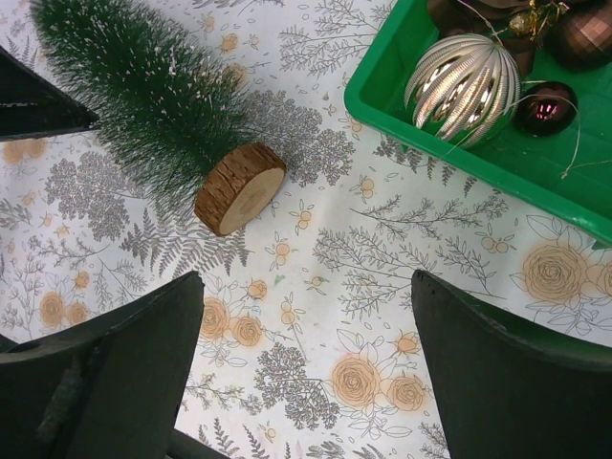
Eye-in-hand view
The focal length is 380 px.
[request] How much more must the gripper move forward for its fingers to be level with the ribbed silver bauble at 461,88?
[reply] Around 13.6 cm to go.
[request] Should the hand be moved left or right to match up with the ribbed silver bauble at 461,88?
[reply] Right, as far as I can tell.
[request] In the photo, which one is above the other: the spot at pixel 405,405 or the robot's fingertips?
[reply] The robot's fingertips appear above the spot at pixel 405,405 in the photo.
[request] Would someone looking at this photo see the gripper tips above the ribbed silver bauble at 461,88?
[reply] No.
